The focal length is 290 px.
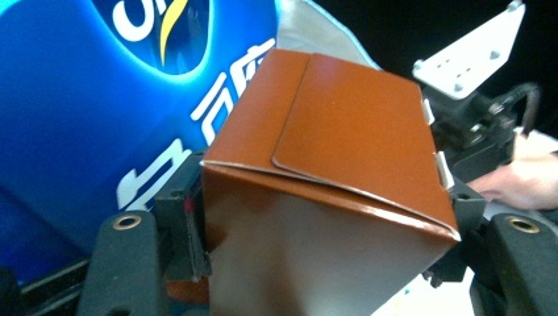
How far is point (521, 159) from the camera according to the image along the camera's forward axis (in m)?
0.232

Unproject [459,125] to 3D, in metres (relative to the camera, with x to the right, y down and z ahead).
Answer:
(0.137, -0.025, 0.216)

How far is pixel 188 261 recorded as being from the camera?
0.079 m

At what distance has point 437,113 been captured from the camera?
0.743 ft

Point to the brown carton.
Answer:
[341,152]

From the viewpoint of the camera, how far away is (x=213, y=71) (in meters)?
0.115

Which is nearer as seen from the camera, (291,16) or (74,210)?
(74,210)

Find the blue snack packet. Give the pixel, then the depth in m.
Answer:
[79, 119], 0.067 m

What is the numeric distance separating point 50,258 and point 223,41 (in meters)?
0.093

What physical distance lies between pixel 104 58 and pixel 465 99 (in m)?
0.217

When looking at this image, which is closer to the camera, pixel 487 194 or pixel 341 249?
pixel 341 249

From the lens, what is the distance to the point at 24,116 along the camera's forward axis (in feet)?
0.186

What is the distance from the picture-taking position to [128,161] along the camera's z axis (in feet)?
0.266

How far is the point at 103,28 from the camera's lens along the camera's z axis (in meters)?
0.068

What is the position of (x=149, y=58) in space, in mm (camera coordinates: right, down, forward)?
(-38, -29, 83)

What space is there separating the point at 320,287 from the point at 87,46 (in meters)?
0.087

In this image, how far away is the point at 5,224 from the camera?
0.061 metres

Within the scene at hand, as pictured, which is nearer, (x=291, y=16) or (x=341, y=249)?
(x=341, y=249)
